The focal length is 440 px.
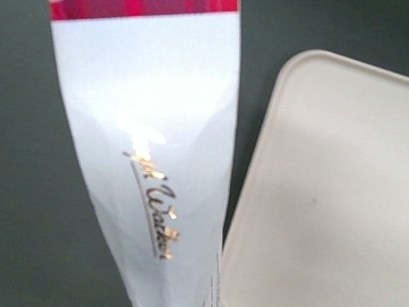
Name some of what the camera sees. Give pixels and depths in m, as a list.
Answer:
- box (148, 162): 0.096 m

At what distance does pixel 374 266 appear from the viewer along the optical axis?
411 mm

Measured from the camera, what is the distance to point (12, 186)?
406 millimetres

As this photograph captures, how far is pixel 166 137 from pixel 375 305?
396 millimetres

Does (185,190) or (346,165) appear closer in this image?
(185,190)

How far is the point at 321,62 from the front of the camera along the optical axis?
385 mm

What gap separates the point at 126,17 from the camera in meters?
0.09

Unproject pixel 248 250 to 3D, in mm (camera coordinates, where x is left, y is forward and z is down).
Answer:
(-42, 409, 92)

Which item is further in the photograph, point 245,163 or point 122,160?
point 245,163

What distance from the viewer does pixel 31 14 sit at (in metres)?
0.38

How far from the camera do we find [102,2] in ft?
0.29

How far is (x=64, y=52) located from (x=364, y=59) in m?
0.34

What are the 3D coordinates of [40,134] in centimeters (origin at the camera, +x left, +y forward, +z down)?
(14.8, 39.8, -1.7)

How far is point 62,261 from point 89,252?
0.093ft

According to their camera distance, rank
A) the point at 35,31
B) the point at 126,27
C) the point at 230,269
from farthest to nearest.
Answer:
the point at 230,269 → the point at 35,31 → the point at 126,27

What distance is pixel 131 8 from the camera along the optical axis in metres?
0.09

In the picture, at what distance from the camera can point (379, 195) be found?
1.316ft

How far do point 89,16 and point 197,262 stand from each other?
6.1cm
